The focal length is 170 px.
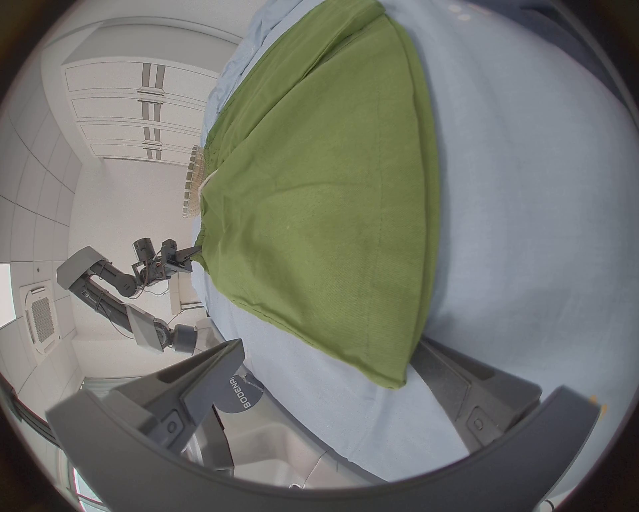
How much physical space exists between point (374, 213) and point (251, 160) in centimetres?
14.7

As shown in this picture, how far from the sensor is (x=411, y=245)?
0.067 m

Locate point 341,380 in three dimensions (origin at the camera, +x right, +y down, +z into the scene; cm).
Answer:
(1.5, 8.2, 9.9)

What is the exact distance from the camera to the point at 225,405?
0.549ft

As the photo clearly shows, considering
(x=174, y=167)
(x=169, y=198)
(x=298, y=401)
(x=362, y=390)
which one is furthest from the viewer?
(x=169, y=198)

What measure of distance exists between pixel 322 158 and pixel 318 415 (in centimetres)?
20.3

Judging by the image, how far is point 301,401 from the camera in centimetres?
13.3

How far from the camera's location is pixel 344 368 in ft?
0.319

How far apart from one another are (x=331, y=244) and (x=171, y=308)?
3536 mm

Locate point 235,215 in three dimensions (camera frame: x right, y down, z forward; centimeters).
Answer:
(-10.9, -5.3, 21.1)

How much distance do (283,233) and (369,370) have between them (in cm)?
10.9

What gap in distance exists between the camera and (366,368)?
0.256 feet

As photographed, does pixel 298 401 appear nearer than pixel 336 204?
No

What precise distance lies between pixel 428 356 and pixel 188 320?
3823mm

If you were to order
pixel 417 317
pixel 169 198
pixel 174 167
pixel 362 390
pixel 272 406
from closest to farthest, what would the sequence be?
pixel 417 317 → pixel 362 390 → pixel 272 406 → pixel 174 167 → pixel 169 198

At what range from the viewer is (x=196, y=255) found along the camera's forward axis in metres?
0.378

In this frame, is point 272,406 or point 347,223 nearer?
point 347,223

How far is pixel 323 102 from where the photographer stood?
0.101 meters

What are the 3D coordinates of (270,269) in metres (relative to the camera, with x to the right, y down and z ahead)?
(-0.041, 0.011, 0.141)

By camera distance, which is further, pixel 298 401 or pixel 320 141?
pixel 298 401

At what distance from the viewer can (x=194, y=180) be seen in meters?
0.421

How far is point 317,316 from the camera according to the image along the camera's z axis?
105 mm

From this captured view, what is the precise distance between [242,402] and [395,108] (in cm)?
32.3
